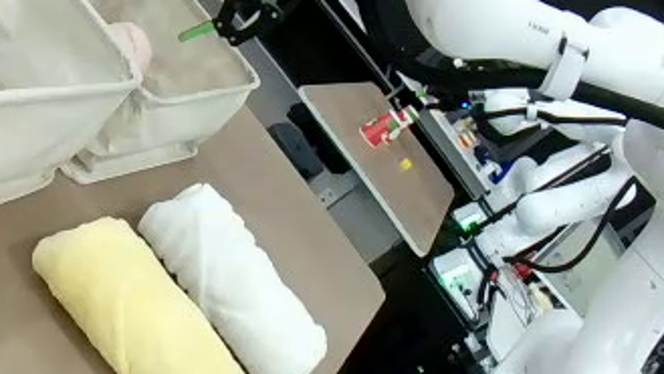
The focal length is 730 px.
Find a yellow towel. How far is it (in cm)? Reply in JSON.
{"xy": [146, 328], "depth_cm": 52.7}
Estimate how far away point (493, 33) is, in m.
0.572
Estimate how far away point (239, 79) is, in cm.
85.0
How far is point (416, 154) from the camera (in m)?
2.547
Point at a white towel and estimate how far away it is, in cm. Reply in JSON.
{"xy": [196, 233], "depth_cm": 66.6}
